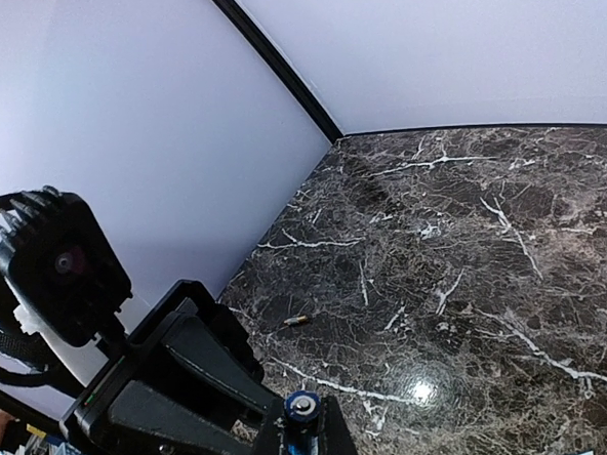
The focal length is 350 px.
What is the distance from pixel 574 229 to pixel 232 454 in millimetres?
437

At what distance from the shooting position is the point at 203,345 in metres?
0.13

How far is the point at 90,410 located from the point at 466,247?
44.8 cm

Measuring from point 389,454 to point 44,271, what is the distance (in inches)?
14.51

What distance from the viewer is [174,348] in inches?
5.09

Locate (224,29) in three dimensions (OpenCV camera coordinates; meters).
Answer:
(-0.188, -0.472, 0.731)

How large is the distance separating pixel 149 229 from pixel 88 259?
0.63m

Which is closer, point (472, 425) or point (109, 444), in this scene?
point (109, 444)

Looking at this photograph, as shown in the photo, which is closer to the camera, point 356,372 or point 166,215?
point 356,372

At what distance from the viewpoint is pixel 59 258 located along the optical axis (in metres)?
0.09

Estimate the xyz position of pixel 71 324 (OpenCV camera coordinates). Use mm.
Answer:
(-82, 34, 102)

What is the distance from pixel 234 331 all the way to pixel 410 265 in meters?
0.35

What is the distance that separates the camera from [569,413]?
23.0cm

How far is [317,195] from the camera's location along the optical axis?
2.518 feet

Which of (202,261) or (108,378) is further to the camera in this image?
(202,261)

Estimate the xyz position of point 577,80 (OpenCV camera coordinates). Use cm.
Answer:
(41.4, -22.4, 38.6)

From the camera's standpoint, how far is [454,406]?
31.2cm

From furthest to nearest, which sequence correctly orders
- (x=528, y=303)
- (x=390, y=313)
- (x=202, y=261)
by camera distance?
(x=202, y=261) → (x=390, y=313) → (x=528, y=303)

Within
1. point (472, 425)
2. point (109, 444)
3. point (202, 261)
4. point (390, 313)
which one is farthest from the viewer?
point (202, 261)

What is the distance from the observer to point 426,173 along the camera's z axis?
587 millimetres

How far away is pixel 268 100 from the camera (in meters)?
0.83

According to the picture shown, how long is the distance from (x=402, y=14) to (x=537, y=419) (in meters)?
0.61

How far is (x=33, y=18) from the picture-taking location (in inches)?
18.62
